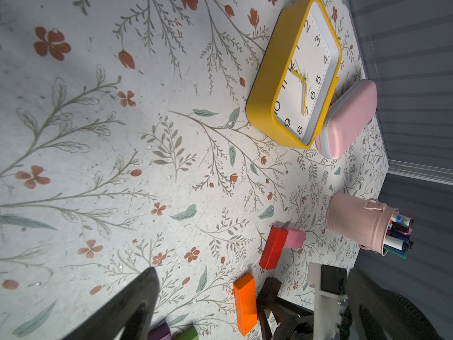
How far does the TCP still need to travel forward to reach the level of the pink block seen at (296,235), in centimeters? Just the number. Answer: 18.4
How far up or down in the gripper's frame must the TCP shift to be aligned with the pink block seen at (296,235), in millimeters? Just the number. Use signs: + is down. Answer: 155
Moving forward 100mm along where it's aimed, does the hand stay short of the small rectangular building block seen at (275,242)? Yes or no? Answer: yes
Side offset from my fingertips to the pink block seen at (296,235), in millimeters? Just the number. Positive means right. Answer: 74
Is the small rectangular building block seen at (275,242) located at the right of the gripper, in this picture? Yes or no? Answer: yes
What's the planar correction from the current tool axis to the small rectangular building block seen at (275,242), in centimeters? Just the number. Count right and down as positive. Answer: 3.4, 13.8
